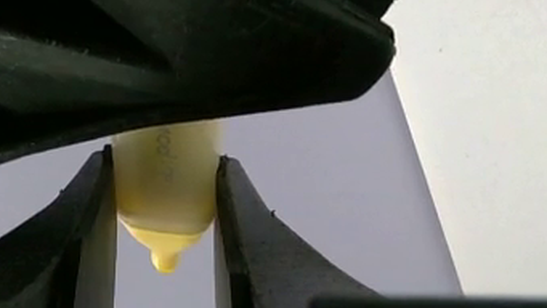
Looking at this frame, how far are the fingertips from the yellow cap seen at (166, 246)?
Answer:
0.019 m
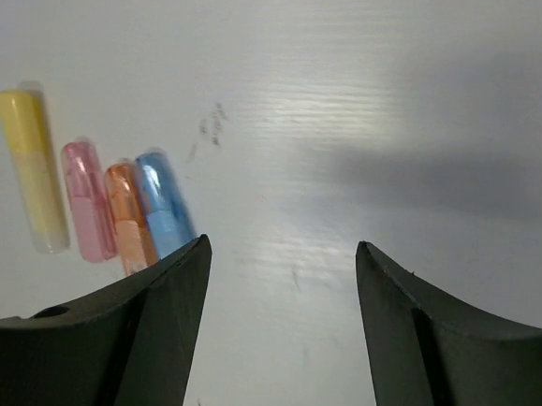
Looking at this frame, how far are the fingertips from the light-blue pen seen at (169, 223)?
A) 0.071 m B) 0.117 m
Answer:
B) 0.117 m
